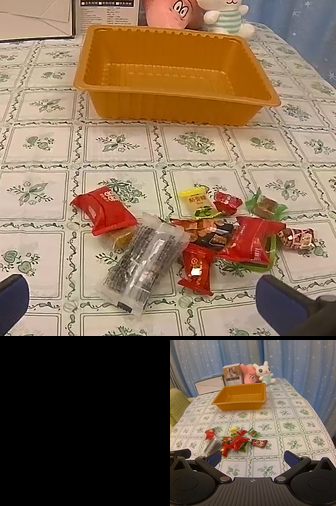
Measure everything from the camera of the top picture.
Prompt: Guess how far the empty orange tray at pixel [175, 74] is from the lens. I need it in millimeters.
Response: About 569 mm.

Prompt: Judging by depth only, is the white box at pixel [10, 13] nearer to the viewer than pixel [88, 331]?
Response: no

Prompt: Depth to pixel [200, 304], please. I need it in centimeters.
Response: Its depth is about 28.4 cm.

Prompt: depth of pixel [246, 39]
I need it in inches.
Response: Estimated at 30.0 in.

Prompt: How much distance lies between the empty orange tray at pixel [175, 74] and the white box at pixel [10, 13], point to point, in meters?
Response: Roughly 0.354 m in a straight line.

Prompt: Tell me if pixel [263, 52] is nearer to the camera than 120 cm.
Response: yes

